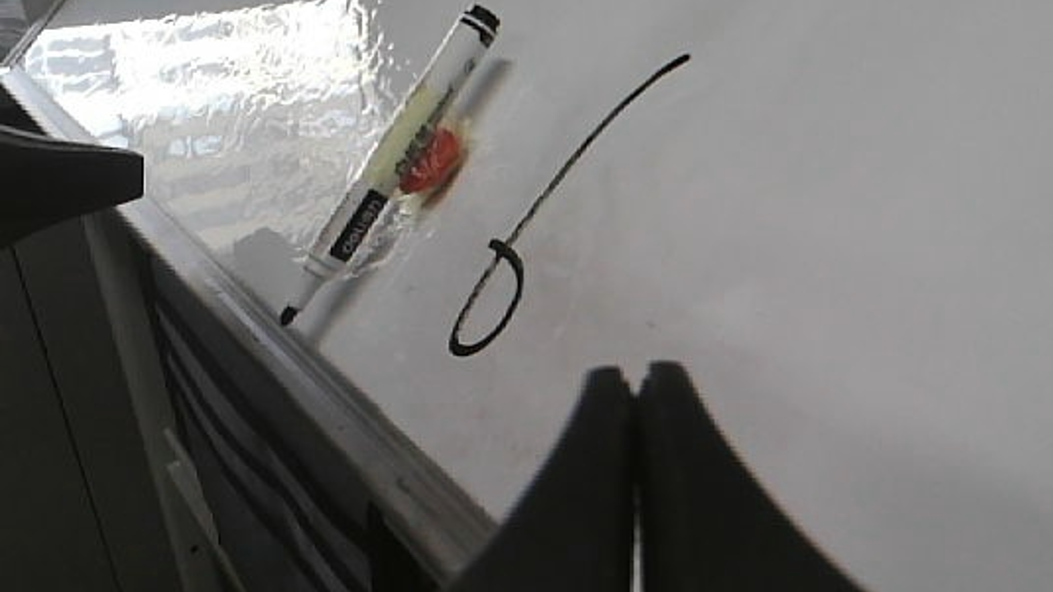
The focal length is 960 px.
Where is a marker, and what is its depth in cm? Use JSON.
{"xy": [469, 36], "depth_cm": 36.5}
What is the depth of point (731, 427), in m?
0.246
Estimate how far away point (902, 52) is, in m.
0.279
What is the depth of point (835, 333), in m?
0.243
